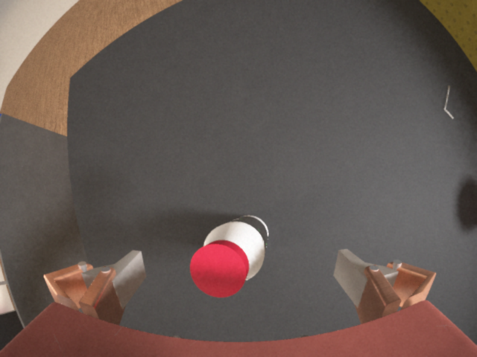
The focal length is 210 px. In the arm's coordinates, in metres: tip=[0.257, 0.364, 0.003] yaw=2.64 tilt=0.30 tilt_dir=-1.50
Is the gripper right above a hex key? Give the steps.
Hex key: at (446, 103)
Going straight down, the gripper lands at: (242, 265)
Error right in the image ≈ 0.311 m
Error up in the image ≈ 0.173 m
Image right, in the arm's axes = (cos(yaw), sin(yaw)) = (cos(2.64), sin(2.64)) = (-0.877, 0.481)
Image up, in the arm's axes = (-sin(yaw), cos(yaw)) = (-0.481, -0.877)
Move = error right · image right + error up · image up = 0.311 · (-0.877, 0.481) + 0.173 · (-0.481, -0.877) = (-0.356, -0.002) m
Target = tip + move = (0.257, 0.364) + (-0.356, -0.002) = (-0.099, 0.362) m
Distance to move = √((-0.356)² + (-0.002)²) = 0.356 m
Lined up (within 0.02 m)? 0.356 ≥ 0.02, so no
